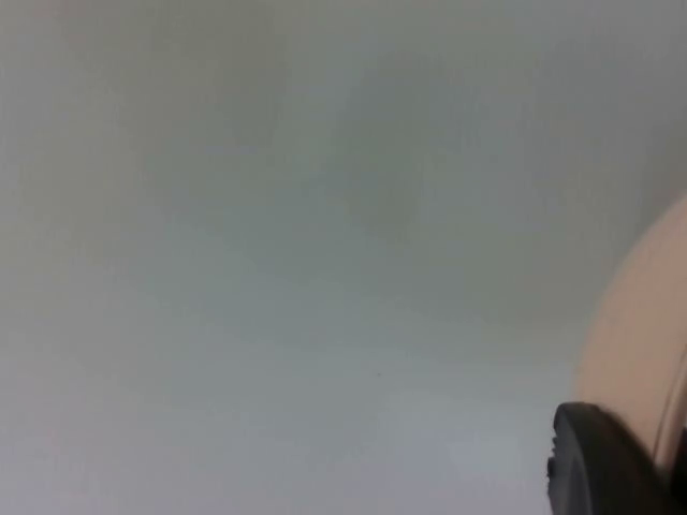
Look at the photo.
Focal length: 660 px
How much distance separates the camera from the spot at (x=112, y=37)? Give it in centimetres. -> 26.0 centimetres
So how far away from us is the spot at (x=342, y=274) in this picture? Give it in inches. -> 10.6 inches
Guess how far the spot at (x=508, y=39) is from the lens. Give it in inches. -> 10.5 inches
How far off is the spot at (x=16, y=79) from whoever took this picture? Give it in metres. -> 0.259 metres
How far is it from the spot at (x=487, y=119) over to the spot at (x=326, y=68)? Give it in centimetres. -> 6.8 centimetres
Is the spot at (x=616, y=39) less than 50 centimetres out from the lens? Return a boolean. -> true
